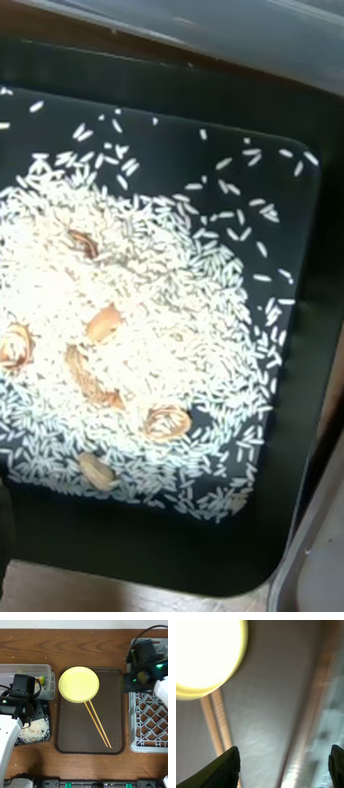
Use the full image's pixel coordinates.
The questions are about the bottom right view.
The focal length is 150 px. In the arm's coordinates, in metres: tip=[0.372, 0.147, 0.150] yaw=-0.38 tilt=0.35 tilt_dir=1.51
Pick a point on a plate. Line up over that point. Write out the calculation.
Plate: at (190, 652)
Going straight down, the gripper lands at: (293, 715)
Gap right in the picture ~ -0.174 m
Gap up in the picture ~ 0.105 m
Picture right, in the arm's axes = (cos(yaw), sin(yaw)) = (cos(-0.38), sin(-0.38)) = (0.929, -0.371)
Picture up, in the arm's axes = (-sin(yaw), cos(yaw)) = (0.371, 0.929)
Move = gap right * picture right + gap up * picture up = -0.174 * (0.929, -0.371) + 0.105 * (0.371, 0.929) = (-0.123, 0.162) m
Target = tip + move = (0.372, 0.147) + (-0.123, 0.162) = (0.249, 0.309) m
Length of the move = sqrt((-0.123)**2 + 0.162**2) = 0.203 m
Lined up already (within 0.02 m)? 0.203 >= 0.02, so no
